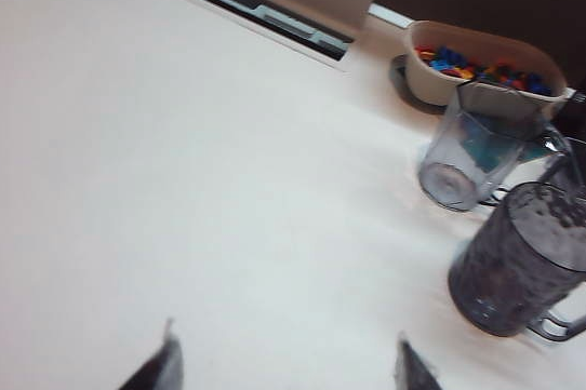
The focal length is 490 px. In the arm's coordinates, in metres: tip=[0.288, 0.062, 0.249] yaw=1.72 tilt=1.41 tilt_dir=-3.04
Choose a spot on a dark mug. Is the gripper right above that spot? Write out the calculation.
Dark mug: pixel (514, 291)
Where the gripper would land: below the image
Error right in the image ≈ 0.182 m
Error up in the image ≈ 0.152 m
Image right, in the arm's axes = (cos(yaw), sin(yaw)) = (cos(1.72), sin(1.72)) = (-0.149, 0.989)
Image up, in the arm's axes = (-sin(yaw), cos(yaw)) = (-0.989, -0.149)
Move = error right · image right + error up · image up = 0.182 · (-0.149, 0.989) + 0.152 · (-0.989, -0.149) = (-0.177, 0.157) m
Goal = tip + move = (0.288, 0.062) + (-0.177, 0.157) = (0.111, 0.219) m
Distance to move = √((-0.177)² + 0.157²) = 0.237 m
Lined up (within 0.02 m)? 0.237 ≥ 0.02, so no
